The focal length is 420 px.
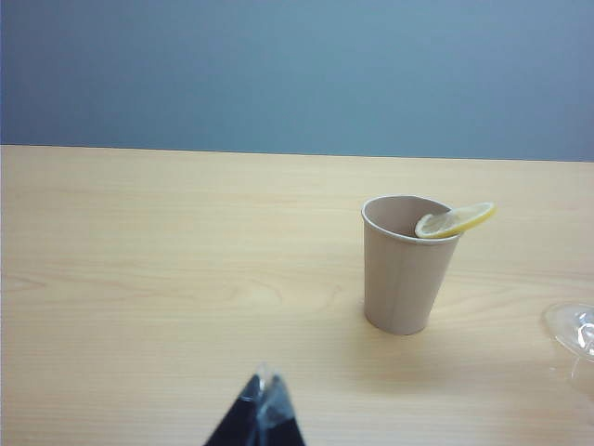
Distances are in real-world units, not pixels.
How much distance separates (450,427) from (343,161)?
49.6 centimetres

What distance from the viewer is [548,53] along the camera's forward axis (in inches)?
26.01

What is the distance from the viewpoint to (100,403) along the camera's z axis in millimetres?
270

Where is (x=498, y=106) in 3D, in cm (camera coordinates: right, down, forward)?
(31.9, -19.4, 69.7)

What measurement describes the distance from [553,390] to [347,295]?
16.6 centimetres

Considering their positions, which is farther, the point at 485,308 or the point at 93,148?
the point at 93,148

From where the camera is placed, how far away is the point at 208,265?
414mm

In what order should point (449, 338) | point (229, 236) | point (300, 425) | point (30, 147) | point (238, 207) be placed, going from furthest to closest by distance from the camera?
point (30, 147), point (238, 207), point (229, 236), point (449, 338), point (300, 425)

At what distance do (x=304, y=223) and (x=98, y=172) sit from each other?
33.4cm

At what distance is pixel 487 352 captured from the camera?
12.65 inches

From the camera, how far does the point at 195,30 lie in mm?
642

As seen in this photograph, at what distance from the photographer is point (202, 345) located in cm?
31.9

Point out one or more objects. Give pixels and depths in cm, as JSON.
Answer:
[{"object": "paper cup", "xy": [406, 265], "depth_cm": 29.6}]

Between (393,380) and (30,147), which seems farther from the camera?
(30,147)

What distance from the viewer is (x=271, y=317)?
1.143ft

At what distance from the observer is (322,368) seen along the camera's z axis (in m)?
0.302

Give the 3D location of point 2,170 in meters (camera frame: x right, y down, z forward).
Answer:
(-0.442, -0.078, 0.616)

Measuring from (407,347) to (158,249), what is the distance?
0.874ft
